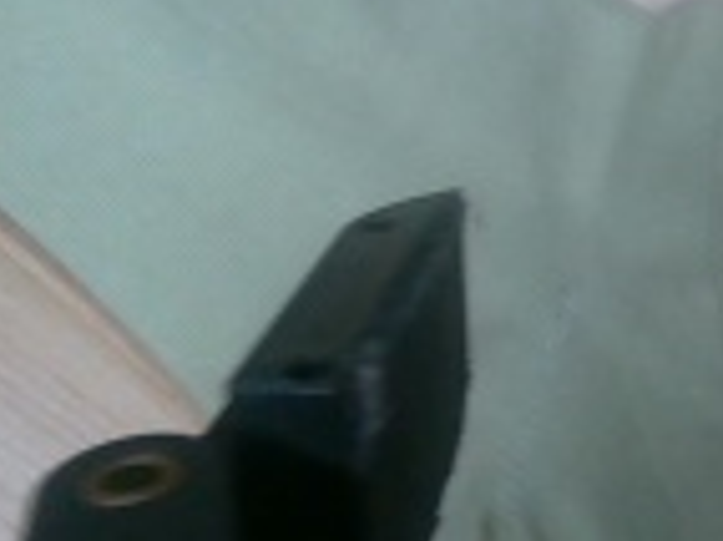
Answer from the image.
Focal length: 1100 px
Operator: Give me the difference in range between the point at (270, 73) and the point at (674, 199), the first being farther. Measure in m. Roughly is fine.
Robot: 0.03 m
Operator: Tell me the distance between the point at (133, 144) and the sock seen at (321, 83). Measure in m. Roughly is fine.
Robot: 0.03 m
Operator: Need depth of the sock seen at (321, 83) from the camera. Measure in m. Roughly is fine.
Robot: 0.15 m
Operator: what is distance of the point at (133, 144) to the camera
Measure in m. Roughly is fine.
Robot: 0.17 m
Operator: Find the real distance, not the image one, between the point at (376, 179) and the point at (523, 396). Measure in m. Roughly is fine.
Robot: 0.04 m
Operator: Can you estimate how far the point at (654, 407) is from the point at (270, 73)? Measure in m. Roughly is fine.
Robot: 0.07 m
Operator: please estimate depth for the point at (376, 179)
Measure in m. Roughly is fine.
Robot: 0.15 m
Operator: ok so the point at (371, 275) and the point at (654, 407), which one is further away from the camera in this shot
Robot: The point at (654, 407)
